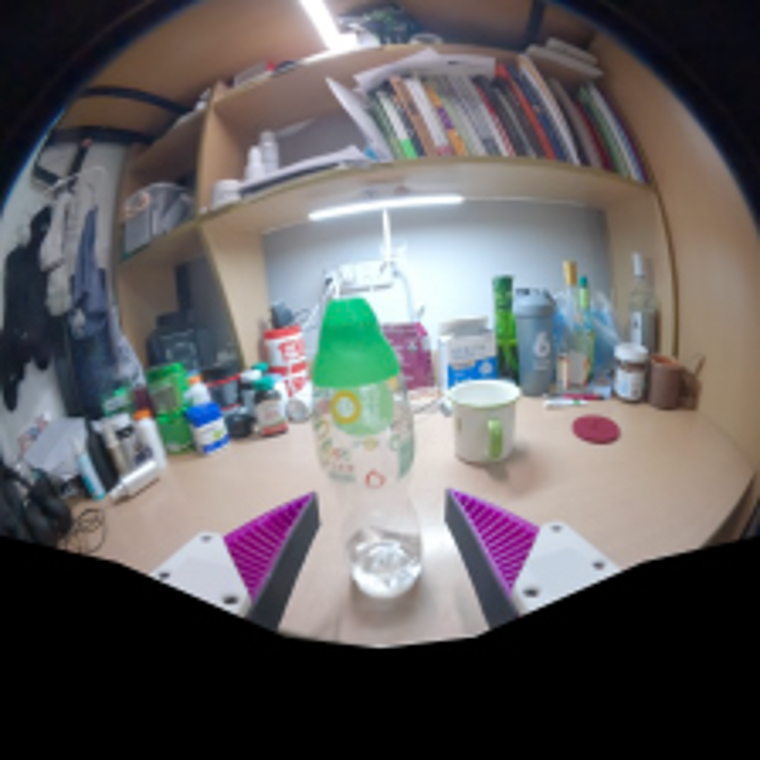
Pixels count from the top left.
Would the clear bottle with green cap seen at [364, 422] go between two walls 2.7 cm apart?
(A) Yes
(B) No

B

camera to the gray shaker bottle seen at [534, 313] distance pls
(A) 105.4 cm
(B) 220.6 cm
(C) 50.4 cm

C

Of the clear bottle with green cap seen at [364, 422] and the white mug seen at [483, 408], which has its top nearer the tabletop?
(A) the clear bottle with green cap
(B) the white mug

B

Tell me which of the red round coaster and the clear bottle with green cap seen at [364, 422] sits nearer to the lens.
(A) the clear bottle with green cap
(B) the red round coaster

A

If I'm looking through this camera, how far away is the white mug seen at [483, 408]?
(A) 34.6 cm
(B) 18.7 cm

A

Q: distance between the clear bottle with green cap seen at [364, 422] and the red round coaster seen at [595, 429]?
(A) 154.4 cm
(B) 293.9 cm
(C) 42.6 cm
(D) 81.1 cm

C

